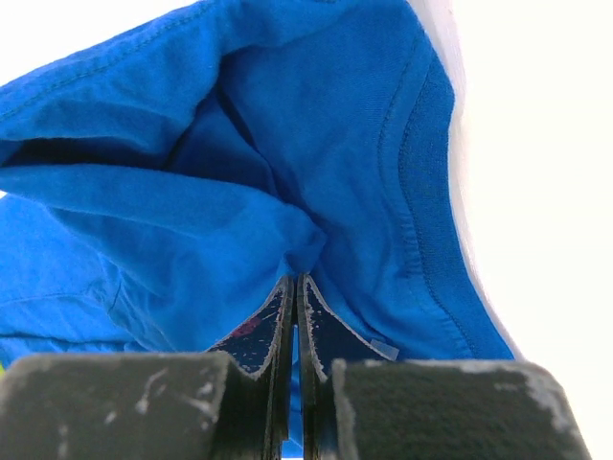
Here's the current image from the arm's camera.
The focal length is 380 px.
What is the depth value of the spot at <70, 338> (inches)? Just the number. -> 13.2
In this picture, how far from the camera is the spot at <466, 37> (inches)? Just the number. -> 4.6
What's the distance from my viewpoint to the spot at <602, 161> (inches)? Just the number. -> 4.4
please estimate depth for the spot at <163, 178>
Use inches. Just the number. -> 5.9
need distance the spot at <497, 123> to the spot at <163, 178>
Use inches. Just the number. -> 4.9
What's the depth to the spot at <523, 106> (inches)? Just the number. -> 4.6
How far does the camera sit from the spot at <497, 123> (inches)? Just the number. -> 4.8
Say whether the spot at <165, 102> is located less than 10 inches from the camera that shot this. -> Yep
